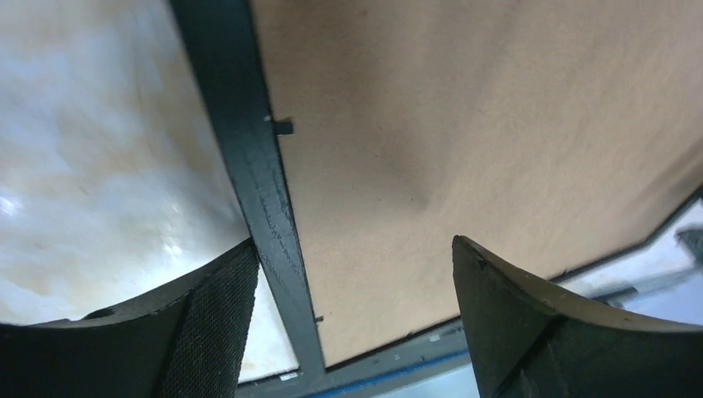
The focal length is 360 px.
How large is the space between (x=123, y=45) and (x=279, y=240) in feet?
0.285

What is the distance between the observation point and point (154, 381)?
0.069 m

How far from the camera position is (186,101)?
9.6 centimetres

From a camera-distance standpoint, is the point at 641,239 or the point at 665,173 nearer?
the point at 665,173

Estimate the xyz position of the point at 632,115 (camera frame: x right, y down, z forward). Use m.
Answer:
(0.139, -0.042, 0.178)

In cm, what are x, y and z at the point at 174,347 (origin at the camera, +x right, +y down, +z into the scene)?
(-3.9, 3.2, 7.6)

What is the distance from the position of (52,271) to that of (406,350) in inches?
10.77

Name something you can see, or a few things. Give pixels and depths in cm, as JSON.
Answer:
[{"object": "board", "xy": [464, 124], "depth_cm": 14.0}]

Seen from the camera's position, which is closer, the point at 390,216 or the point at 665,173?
the point at 390,216

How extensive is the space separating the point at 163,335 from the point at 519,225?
0.205 metres

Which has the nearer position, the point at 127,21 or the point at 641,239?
the point at 127,21

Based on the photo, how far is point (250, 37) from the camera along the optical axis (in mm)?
90

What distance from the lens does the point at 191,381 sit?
8.5 cm

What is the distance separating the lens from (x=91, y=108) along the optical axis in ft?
0.293

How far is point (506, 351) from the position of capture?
0.310ft

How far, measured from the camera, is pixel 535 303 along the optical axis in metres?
0.081

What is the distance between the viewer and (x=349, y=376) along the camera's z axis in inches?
12.53

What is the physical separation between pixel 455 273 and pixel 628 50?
0.375 ft
